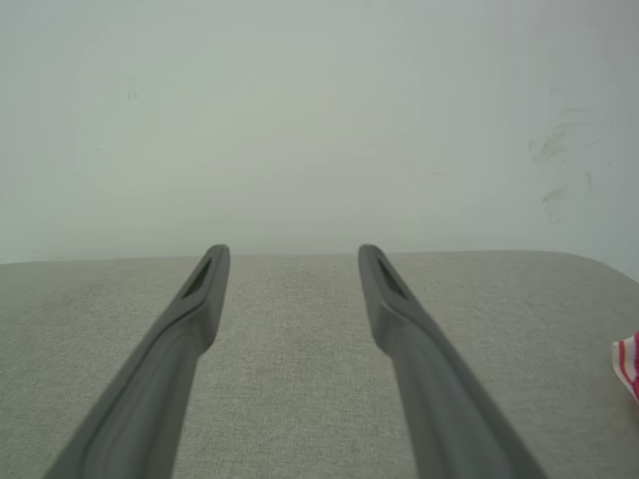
### What's the distance from my viewpoint to the surface at (475, 17)?
(1) 34.4 centimetres (2) 50.2 centimetres
2

### Which lies at the greater depth: the surface at (591, 48) or the surface at (63, 191)?
(1) the surface at (591, 48) (2) the surface at (63, 191)
2

### For this image, determine the depth of the surface at (454, 393).
(1) 14.0 centimetres (2) 9.6 centimetres (3) 6.6 centimetres
3

### Give me the direct distance from the surface at (63, 191) to the surface at (454, 393).
(1) 84.7 centimetres (2) 154.3 centimetres
1

### Range to the surface at (533, 378)?
(1) 26.8 centimetres (2) 38.8 centimetres
1

### Give me the depth of the surface at (505, 388).
(1) 86.4 centimetres (2) 47.3 centimetres (3) 25.9 centimetres
3

### From the camera, how far is the surface at (287, 341)?
(1) 30.8 centimetres (2) 54.3 centimetres (3) 95.6 centimetres (4) 168.6 centimetres
1

